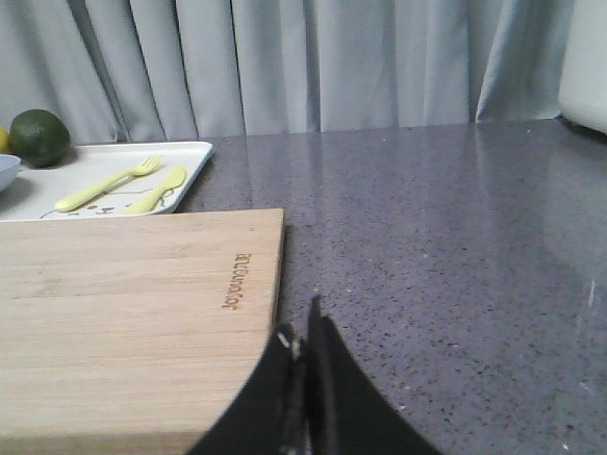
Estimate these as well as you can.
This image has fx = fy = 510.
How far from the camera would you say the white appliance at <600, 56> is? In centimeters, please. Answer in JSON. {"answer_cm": 57.0}
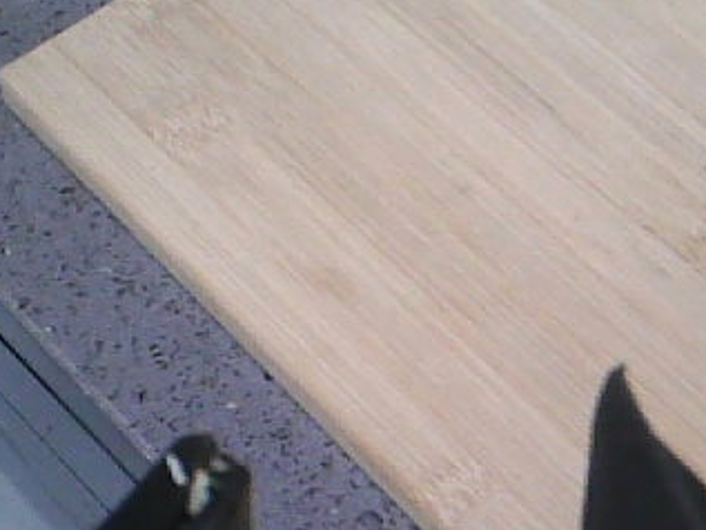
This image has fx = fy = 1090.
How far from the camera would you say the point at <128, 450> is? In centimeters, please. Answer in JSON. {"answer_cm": 31.8}
